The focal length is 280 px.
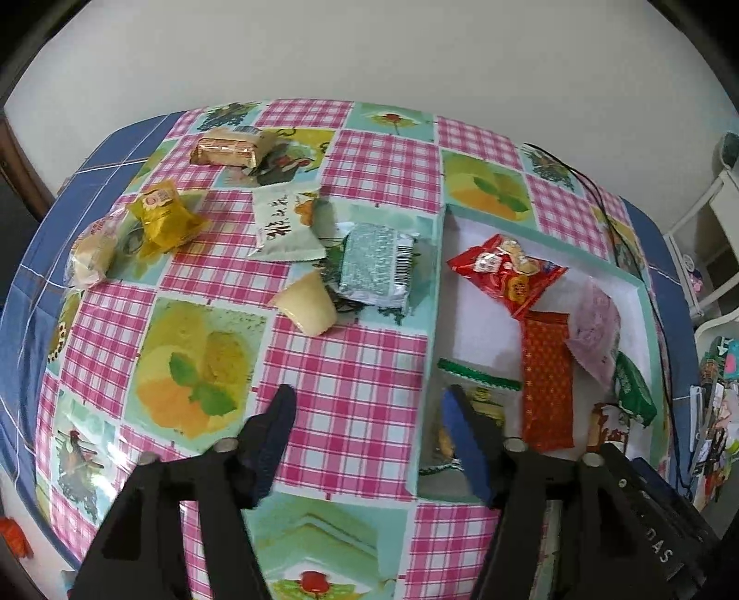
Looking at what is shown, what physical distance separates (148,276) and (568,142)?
0.596m

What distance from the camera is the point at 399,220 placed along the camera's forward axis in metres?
0.250

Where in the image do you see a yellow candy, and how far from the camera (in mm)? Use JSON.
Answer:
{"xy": [162, 219], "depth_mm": 185}

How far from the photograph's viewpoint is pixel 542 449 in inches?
6.77

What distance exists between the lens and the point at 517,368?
203 mm

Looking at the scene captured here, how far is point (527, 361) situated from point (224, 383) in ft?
0.754

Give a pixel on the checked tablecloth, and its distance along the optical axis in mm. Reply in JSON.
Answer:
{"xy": [351, 369], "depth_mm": 197}

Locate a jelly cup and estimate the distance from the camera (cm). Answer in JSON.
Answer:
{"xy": [312, 303], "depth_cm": 18.1}

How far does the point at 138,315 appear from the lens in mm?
194

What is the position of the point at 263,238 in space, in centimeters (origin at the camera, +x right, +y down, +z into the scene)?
(-8.4, -6.2, 20.9)

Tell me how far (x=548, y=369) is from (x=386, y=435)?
138mm

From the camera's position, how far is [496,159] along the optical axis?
0.990 ft

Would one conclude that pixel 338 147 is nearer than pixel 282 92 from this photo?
Yes

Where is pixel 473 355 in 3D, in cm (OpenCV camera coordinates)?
(8.0, 2.9, 20.5)

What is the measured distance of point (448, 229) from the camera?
0.245 metres

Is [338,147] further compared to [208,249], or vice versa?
[338,147]

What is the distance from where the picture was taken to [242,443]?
75 mm

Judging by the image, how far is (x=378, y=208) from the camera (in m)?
0.253

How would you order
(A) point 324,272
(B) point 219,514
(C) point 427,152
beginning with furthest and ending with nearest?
(C) point 427,152, (A) point 324,272, (B) point 219,514

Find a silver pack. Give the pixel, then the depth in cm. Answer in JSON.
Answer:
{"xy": [377, 263], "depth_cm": 20.2}

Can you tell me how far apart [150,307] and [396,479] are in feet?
0.804
